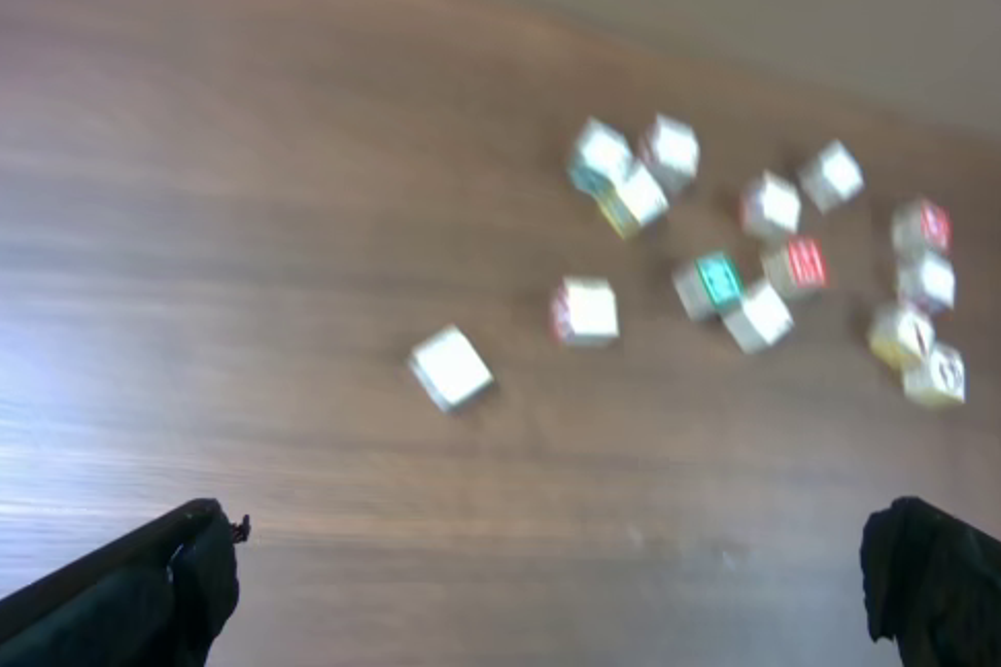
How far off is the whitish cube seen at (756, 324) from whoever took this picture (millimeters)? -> 455 millimetres
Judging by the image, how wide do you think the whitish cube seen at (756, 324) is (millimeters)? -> 39 millimetres
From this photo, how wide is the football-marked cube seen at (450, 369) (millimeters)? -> 36 millimetres
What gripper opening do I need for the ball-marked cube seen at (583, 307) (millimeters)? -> 40 millimetres
